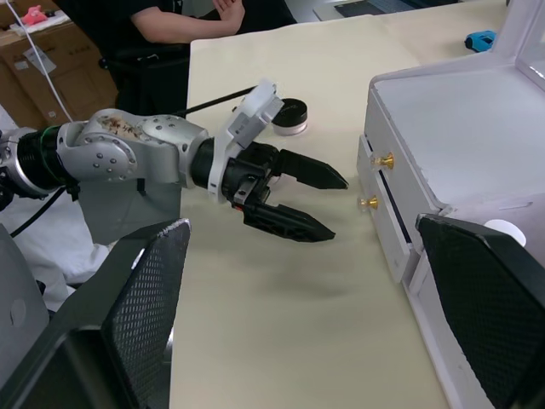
**Could you estimate how far the spot at (230,158) is from the camera?
A) 0.50 m B) 0.30 m**
B)

**Distance of the spot at (156,284) from the lens?
A) 0.16 m B) 0.07 m**
B)

**How far away from the viewer does the spot at (60,261) sit?
A) 0.97 m B) 0.45 m**
A)

**From the camera, how far is the spot at (513,220)?
A) 0.22 m B) 0.38 m C) 0.12 m**
A)

**I need to know which of the spot at (469,273) and the spot at (205,265) is farther from the camera.
A) the spot at (205,265) B) the spot at (469,273)**
A)

**distance camera the spot at (262,258)
A) 0.33 m B) 0.99 m C) 1.72 m D) 0.57 m**
A)

**Between the spot at (469,273) and the spot at (60,261), how far is it?
A) 1.13 m B) 0.59 m**
A)

